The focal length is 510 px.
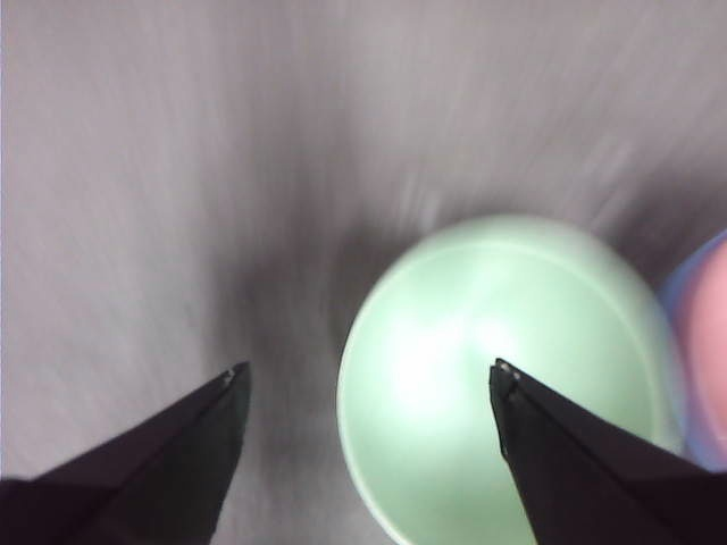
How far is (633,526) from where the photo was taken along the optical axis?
74 mm

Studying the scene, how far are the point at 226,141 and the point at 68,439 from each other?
0.190 metres

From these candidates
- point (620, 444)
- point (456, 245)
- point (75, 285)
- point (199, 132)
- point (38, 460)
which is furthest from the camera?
point (199, 132)

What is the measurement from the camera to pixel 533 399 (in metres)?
0.106

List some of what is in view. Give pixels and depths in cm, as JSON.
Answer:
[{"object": "green bowl", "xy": [454, 380], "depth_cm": 28.8}]

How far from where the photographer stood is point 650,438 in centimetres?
23.7

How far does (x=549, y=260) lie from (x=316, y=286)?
13.1 cm

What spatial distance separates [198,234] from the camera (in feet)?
1.004

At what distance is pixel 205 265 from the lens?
30.2 centimetres

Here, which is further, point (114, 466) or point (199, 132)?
point (199, 132)

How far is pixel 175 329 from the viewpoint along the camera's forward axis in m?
0.293

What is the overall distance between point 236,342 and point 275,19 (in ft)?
0.687

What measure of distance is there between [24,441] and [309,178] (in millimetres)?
212

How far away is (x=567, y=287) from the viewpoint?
0.256 m

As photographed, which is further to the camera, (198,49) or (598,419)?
(198,49)

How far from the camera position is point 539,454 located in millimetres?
104

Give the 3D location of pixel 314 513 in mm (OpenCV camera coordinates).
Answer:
(-31, 128, 276)

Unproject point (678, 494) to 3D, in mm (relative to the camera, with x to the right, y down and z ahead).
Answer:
(38, 28, 65)
